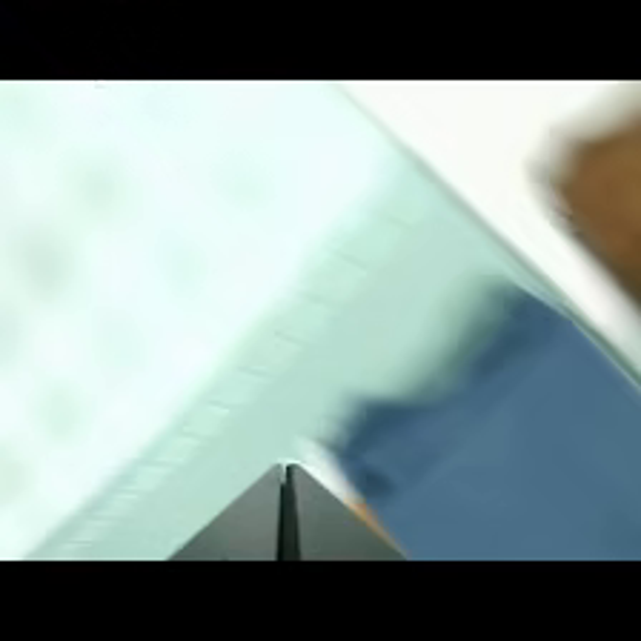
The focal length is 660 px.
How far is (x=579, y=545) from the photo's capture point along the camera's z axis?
0.41m

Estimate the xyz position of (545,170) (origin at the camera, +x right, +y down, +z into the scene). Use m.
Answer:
(0.165, -0.115, 0.406)

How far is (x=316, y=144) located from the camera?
1.455ft

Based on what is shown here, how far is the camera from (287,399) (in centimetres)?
46.1

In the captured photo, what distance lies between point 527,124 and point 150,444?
34.0 cm

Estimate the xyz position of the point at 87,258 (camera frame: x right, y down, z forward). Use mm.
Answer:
(-144, -74, 496)

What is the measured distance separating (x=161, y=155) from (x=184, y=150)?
1.8cm

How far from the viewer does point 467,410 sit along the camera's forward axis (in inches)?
16.84

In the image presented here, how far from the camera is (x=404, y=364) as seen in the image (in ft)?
1.43

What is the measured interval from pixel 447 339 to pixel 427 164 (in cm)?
11.4

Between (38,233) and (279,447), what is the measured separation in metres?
0.25

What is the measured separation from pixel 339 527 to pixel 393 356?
0.987 feet

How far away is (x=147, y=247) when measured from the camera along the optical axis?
0.48 meters

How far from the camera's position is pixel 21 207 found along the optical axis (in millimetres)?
506

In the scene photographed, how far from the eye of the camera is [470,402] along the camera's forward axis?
427 millimetres

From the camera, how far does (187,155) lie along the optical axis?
46.9 cm

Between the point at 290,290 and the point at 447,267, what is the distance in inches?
4.19

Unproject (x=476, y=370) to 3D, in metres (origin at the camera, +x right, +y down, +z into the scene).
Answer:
(0.128, 0.009, 0.425)
